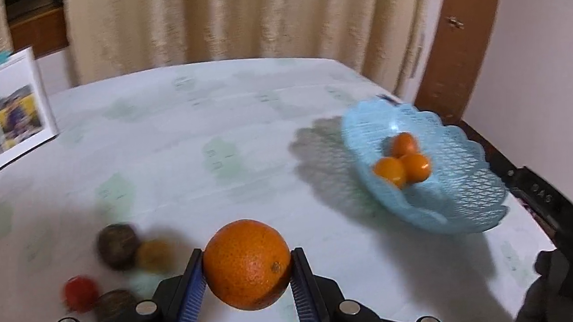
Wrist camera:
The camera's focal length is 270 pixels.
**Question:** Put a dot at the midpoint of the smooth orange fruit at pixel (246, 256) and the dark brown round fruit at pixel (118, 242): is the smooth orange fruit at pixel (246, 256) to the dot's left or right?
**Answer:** Right.

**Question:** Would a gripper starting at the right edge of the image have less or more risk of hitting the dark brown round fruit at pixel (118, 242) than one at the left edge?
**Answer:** Less.

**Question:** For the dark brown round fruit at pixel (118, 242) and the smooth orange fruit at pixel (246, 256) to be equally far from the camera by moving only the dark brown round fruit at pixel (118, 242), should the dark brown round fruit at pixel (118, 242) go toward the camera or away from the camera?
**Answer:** Toward the camera.

